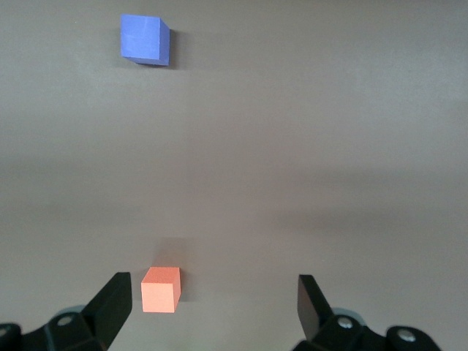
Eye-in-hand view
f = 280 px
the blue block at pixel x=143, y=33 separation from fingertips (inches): 15.8
